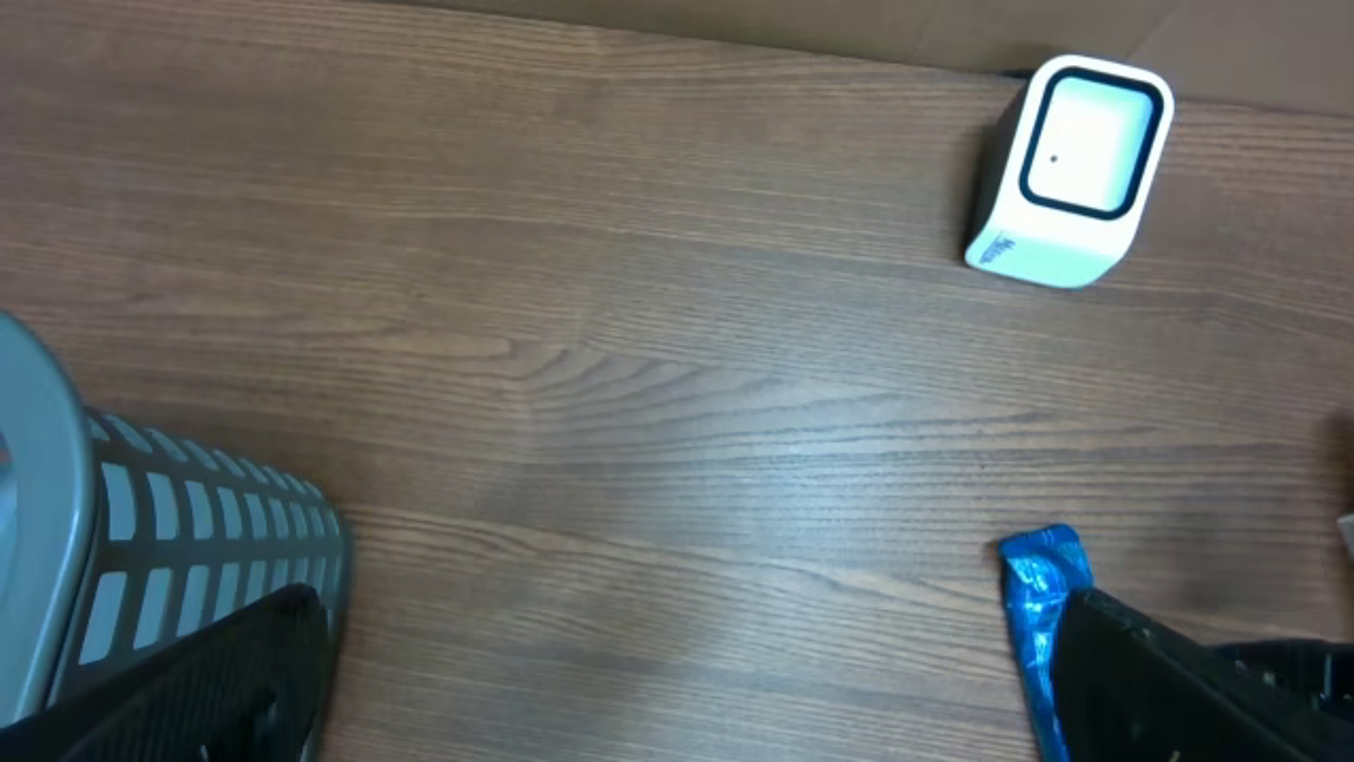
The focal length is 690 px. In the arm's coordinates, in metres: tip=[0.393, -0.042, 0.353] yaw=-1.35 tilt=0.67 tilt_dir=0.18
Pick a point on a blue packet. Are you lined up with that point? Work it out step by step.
Blue packet: at (1046, 559)
Where the gripper would land if lowered straight down: (660, 554)
Error right in the image ≈ 0.245 m
Error up in the image ≈ -0.003 m
Image right, in the arm's axes = (cos(yaw), sin(yaw)) = (cos(-1.35), sin(-1.35)) = (0.219, -0.976)
Image up, in the arm's axes = (-sin(yaw), cos(yaw)) = (0.976, 0.219)
Move = error right · image right + error up · image up = 0.245 · (0.219, -0.976) + (-0.003) · (0.976, 0.219) = (0.051, -0.240) m
Goal = tip + move = (0.393, -0.042) + (0.051, -0.240) = (0.444, -0.282) m
Length of the move = √(0.051² + (-0.240)²) = 0.245 m
Lined up (within 0.02 m)? 0.245 ≥ 0.02, so no
